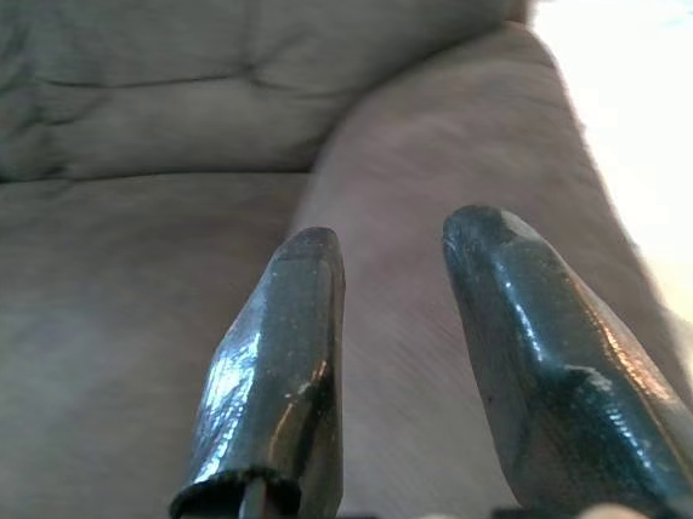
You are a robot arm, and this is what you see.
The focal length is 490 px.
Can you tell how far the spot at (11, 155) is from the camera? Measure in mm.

About 822 millimetres from the camera.

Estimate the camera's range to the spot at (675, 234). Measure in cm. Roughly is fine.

101 centimetres or so.

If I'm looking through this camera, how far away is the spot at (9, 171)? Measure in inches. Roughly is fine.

33 inches from the camera.

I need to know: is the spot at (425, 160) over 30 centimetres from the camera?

yes

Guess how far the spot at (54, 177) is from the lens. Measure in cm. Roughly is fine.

I'd estimate 83 centimetres.

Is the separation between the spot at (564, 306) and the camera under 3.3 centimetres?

no

